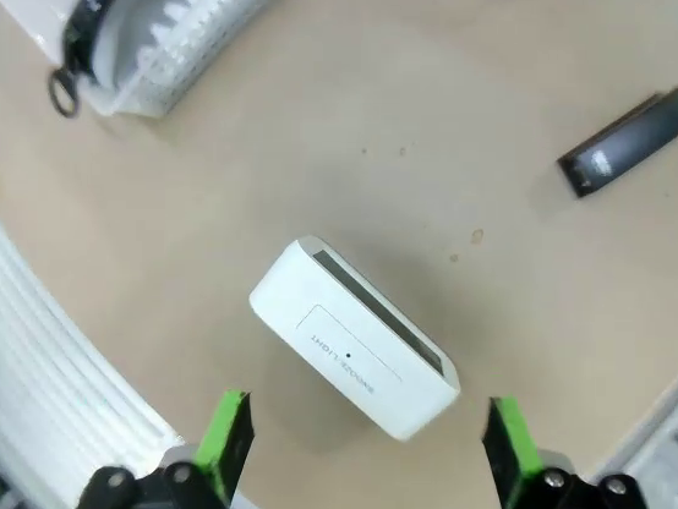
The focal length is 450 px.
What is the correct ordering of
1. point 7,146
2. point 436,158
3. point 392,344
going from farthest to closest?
1. point 7,146
2. point 436,158
3. point 392,344

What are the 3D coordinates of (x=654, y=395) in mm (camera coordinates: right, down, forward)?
(241, 105, 268)

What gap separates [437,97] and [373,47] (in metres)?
0.058

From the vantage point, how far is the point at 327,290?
228 mm

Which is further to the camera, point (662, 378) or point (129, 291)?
point (129, 291)

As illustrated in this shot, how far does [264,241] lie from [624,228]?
10.19 inches

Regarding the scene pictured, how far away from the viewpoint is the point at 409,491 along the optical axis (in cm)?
31.6

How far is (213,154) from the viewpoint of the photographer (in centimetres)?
32.5

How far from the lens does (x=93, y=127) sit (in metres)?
0.353

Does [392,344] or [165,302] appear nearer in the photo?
[392,344]

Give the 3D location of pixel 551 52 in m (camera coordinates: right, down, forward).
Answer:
(0.148, -0.143, 0.266)

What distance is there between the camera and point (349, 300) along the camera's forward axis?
0.227 meters

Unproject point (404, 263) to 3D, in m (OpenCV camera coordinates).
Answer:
(0.045, 0.006, 0.301)

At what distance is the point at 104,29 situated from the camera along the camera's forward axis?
22.1cm

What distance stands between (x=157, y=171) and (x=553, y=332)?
326 millimetres

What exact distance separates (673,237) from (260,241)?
306mm

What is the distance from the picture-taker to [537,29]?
0.267 meters

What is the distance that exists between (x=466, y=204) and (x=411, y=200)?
37mm

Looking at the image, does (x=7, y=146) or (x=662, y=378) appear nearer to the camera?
(x=662, y=378)

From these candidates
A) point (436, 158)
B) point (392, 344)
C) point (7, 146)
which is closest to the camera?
point (392, 344)

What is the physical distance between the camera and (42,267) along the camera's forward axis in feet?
1.225

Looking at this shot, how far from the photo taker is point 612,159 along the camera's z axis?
0.236m

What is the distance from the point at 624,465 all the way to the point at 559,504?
0.945 feet
